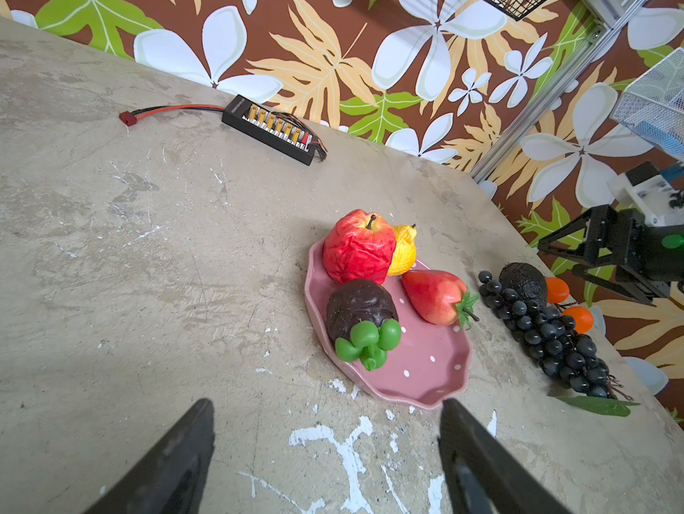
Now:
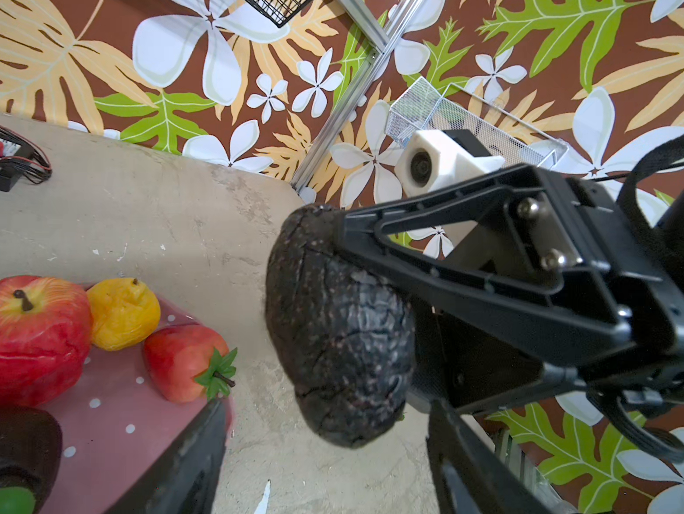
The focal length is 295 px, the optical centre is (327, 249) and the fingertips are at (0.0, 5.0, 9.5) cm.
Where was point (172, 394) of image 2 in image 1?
[432, 313]
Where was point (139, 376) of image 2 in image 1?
[400, 298]
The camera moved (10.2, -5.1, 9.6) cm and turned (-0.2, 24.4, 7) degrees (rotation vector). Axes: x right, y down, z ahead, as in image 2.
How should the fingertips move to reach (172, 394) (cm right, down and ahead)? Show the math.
Match in image 1: (432, 313)
Lens distortion: small
With the camera's turn undone = (432, 313) rotated by (0.2, -24.4, -7) degrees = (309, 303)
Disparity in x = 309 - 172 = 137 px
Pixels from centre = 309 - 327 = -18 px
Depth = (focal length · move right - pixels from centre · move ahead) / disparity = (295 · 10.2 - (-18) · 9.6) / 137 = (3009 - (-172.8)) / 137 = 3181.8 / 137 = 23.2 cm
Right of the camera ≈ -12.2 cm
Down from the camera ≈ 10.6 cm
Offset = (right, down, depth) - fingertips = (-12.2, 10.6, 23.2) - (0.0, 5.0, 9.5) = (-12.2, 5.6, 13.7) cm
Would closing now pinch that exact spot? no
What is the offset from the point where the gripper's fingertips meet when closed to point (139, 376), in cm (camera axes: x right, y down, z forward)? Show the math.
Match in image 1: (400, 298)
Lens distortion: small
With the camera's turn undone = (400, 298) rotated by (0.2, -24.4, -7) degrees = (278, 295)
Disparity in x = 278 - 139 = 139 px
Pixels from centre = 278 - 327 = -49 px
Depth = (focal length · move right - pixels from centre · move ahead) / disparity = (295 · 10.2 - (-49) · 9.6) / 139 = (3009 - (-470.4)) / 139 = 3479.4 / 139 = 25.0 cm
Right of the camera ≈ -15.9 cm
Down from the camera ≈ 10.0 cm
Offset = (right, down, depth) - fingertips = (-15.9, 10.0, 25.0) - (0.0, 5.0, 9.5) = (-15.9, 5.0, 15.5) cm
Would closing now pinch that exact spot? no
